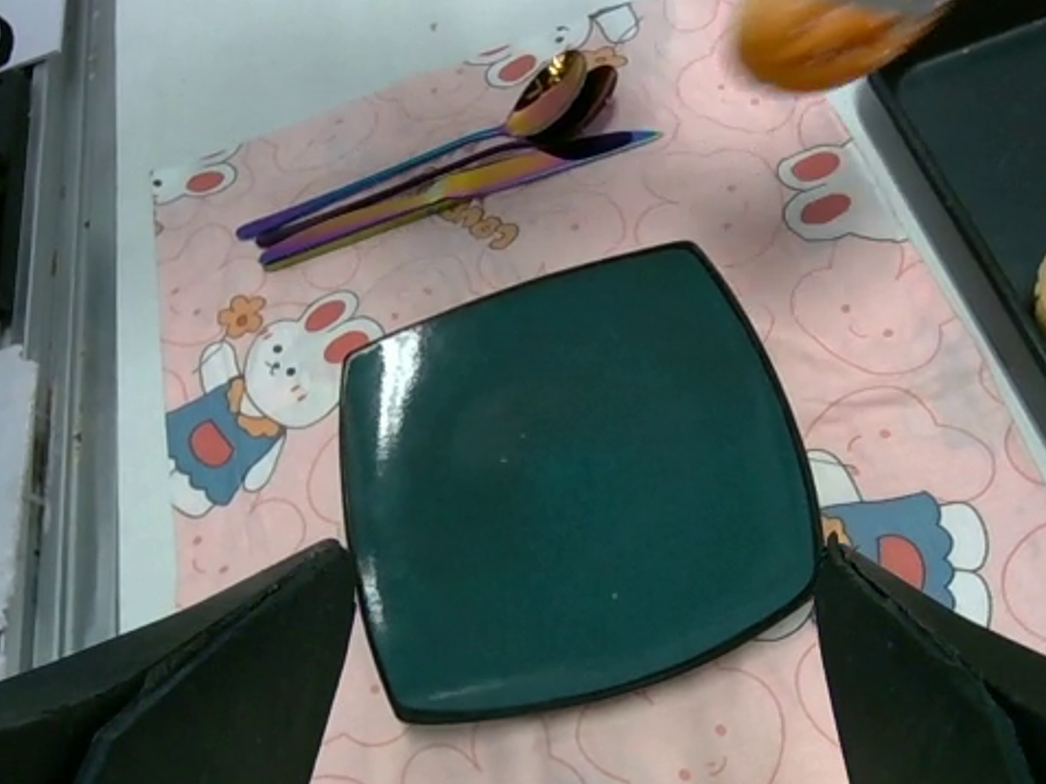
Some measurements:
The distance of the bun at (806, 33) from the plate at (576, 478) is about 7.1 in.
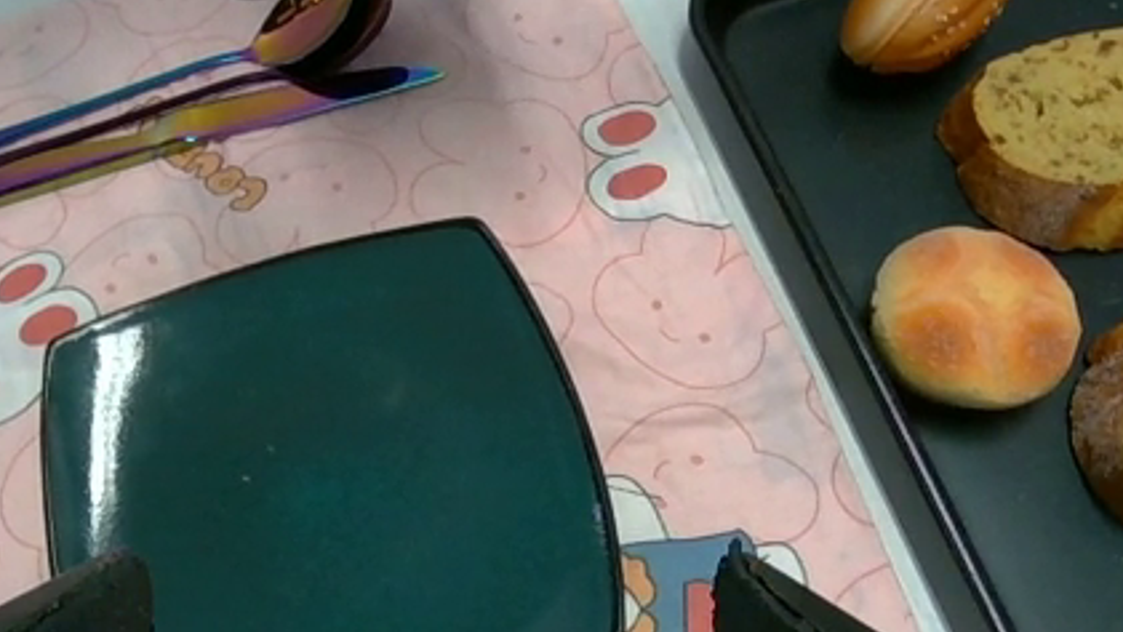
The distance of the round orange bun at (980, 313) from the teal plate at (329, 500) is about 8.7 in.
